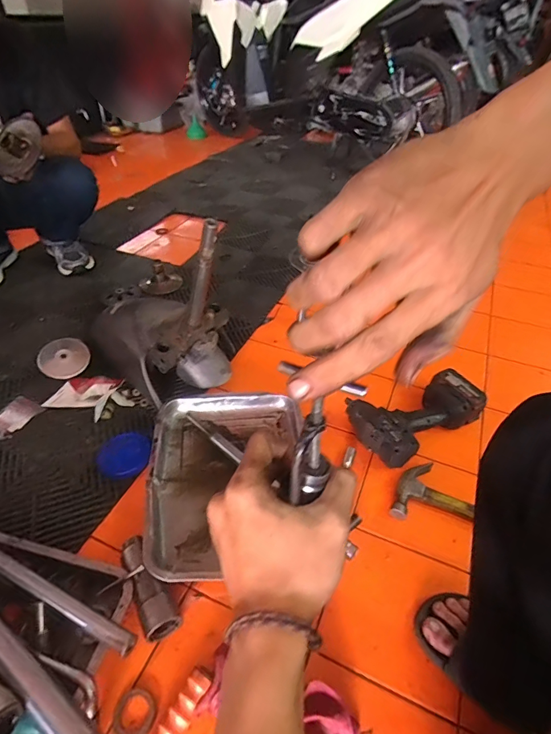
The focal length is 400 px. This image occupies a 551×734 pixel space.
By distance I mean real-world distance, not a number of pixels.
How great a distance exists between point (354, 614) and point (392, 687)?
95mm

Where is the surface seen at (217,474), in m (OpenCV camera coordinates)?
(-0.113, 0.208, 0.778)

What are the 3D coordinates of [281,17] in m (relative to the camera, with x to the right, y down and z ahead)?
(0.032, -1.897, 2.188)

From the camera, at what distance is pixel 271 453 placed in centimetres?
29.4

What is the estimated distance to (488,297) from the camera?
138.8 centimetres

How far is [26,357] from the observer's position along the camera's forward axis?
1026mm

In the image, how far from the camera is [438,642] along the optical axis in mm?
555

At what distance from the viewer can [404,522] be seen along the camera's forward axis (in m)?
0.711

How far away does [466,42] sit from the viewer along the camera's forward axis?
1724 mm

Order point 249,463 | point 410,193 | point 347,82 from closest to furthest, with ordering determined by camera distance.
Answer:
point 410,193 → point 249,463 → point 347,82

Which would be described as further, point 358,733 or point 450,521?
point 450,521

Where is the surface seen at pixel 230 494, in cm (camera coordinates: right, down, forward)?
(-2.9, 8.3, 26.3)

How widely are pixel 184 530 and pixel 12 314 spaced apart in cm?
88.5

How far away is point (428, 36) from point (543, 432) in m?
2.294

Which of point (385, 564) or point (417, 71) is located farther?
point (417, 71)

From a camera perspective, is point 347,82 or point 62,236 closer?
point 62,236

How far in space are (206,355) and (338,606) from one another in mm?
527

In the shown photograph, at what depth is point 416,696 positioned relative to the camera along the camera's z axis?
53.6cm

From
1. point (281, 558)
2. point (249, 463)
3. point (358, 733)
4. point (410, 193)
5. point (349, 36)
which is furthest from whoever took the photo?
point (349, 36)

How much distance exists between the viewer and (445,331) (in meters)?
0.227

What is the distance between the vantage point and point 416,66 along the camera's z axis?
1.914 metres

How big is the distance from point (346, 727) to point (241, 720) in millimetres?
429

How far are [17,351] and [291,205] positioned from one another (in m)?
1.404
